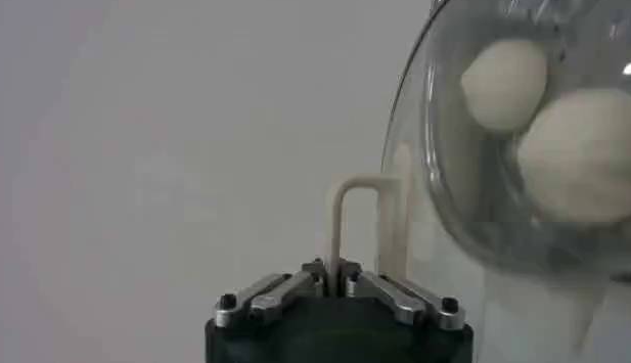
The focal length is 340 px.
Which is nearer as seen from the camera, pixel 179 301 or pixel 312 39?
pixel 312 39

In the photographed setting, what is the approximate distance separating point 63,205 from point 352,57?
0.51m

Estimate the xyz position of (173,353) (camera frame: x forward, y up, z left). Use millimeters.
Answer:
(580, -298, 247)

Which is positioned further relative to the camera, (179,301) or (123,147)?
(179,301)

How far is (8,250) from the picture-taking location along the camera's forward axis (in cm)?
52.7

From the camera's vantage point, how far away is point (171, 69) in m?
0.50

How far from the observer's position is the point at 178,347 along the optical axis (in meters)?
0.58

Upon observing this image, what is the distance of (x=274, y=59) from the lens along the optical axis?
0.51m

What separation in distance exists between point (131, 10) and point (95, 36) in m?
0.07

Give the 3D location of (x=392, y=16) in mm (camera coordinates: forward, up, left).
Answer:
(499, 244, -114)

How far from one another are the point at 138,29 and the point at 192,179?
9.21 inches

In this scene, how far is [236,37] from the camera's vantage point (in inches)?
19.58

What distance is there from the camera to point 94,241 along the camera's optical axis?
1.763ft

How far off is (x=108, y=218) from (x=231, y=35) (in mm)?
346

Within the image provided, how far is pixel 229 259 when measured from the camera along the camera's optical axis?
559 mm

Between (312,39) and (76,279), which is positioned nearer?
(312,39)

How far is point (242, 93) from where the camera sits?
1.681 feet

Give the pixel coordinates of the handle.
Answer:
(336,228)
